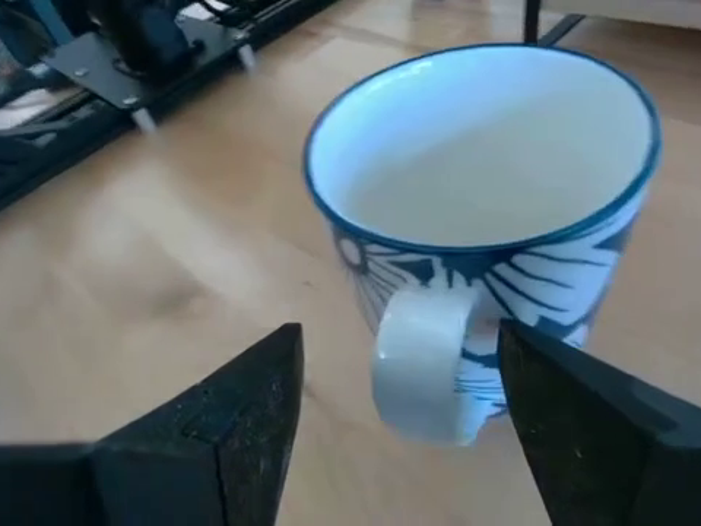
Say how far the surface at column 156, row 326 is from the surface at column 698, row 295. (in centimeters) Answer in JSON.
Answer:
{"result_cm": 24.6}
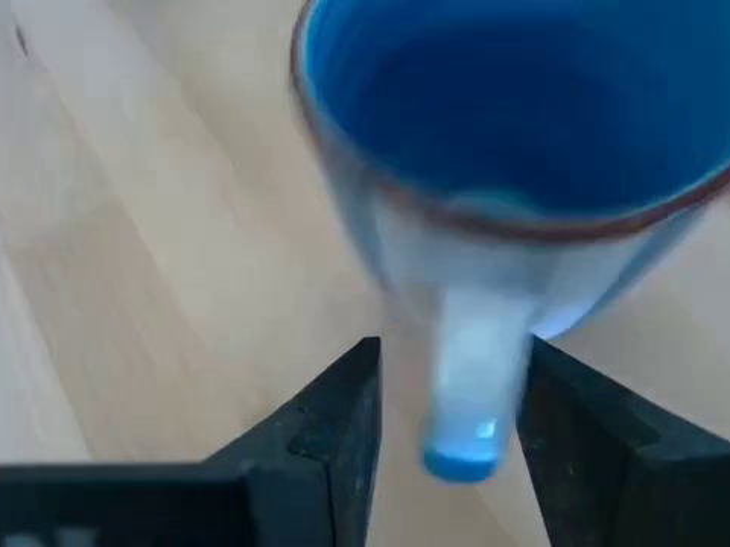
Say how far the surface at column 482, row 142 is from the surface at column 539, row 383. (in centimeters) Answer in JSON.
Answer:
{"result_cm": 9.6}
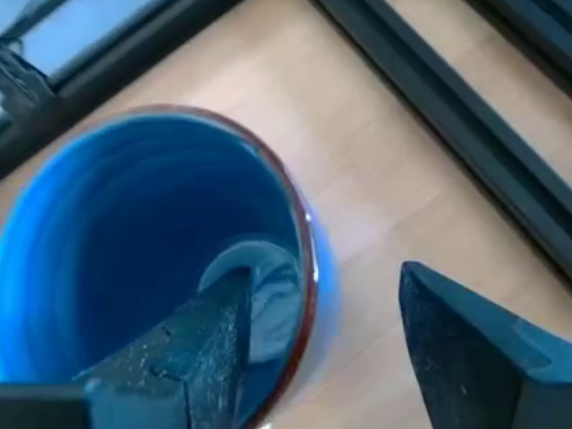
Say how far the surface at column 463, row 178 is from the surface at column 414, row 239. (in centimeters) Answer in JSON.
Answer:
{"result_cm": 3.4}
